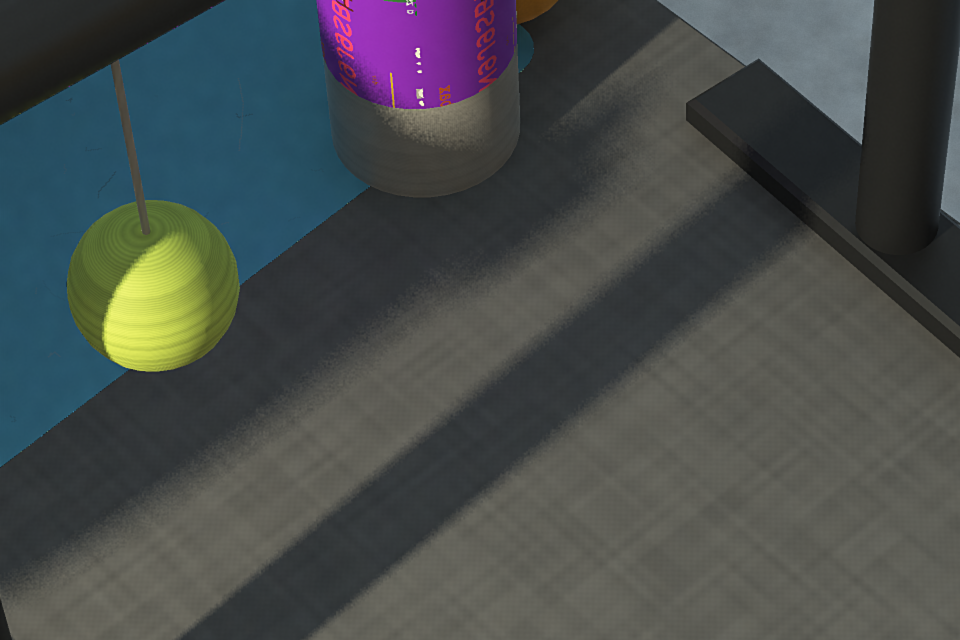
Out of the ball at (153, 286) and pixel (274, 100), which one is the farther away?
A. pixel (274, 100) B. the ball at (153, 286)
-> A
Which is the closer of the two, pixel (724, 34) or pixel (719, 257)?
A. pixel (719, 257) B. pixel (724, 34)
-> A
What's the camera depth reading for pixel (369, 225)?
A. 0.95 m B. 0.55 m C. 0.32 m D. 1.62 m
-> A
How far does the camera sit from pixel (221, 481)?
A. 0.89 m B. 1.75 m
-> A
Depth estimate for pixel (866, 262), please.
A. 0.92 m B. 0.23 m C. 0.46 m
-> A
Can you measure pixel (866, 262) to the ball at (153, 286)?
A. 0.30 m B. 0.14 m C. 0.06 m
-> A
From where this photo was taken, how far away is pixel (870, 477)?
A. 0.88 m B. 0.58 m
-> A
